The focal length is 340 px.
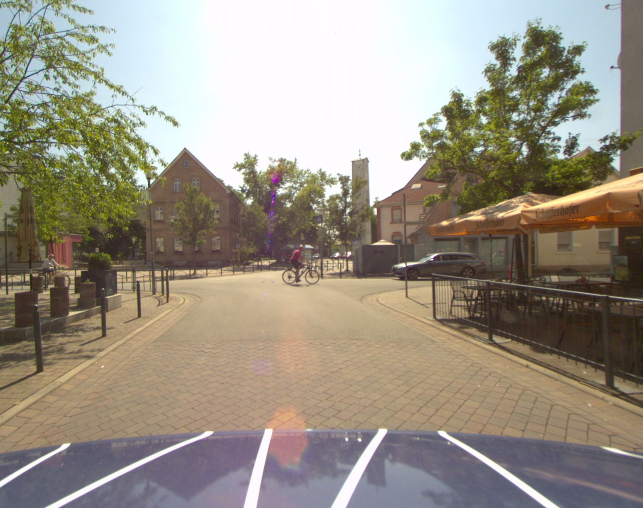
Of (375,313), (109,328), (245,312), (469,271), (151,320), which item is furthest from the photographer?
(469,271)

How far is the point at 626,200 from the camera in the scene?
484 cm

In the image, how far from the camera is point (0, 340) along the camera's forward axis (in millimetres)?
4914

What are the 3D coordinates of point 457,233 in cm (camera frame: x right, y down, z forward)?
(294, -46, 812)

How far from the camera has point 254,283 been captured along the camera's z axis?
57.4ft

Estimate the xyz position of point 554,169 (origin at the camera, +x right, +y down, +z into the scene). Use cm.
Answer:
(686, -253, 1150)

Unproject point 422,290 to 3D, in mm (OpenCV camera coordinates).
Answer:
(4345, 1649, 16016)

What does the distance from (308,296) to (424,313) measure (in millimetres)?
4434

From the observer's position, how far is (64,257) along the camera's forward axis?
34824 mm

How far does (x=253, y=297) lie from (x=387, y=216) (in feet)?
107

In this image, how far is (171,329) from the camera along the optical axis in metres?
7.22

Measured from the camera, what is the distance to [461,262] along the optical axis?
19600 mm

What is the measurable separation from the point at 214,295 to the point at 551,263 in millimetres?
22082

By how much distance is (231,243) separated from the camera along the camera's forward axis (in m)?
42.7

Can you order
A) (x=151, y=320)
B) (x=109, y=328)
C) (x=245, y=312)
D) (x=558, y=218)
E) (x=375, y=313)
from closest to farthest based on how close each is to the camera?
1. (x=558, y=218)
2. (x=109, y=328)
3. (x=151, y=320)
4. (x=245, y=312)
5. (x=375, y=313)

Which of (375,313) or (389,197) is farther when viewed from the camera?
(389,197)

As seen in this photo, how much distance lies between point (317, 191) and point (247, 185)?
488 inches

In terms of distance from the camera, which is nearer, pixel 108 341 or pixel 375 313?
pixel 108 341

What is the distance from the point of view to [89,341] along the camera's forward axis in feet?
19.0

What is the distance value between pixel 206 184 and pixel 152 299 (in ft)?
112

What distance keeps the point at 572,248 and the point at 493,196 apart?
17.1m

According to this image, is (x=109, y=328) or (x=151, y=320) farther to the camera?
(x=151, y=320)

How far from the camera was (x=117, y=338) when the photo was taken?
6125 mm
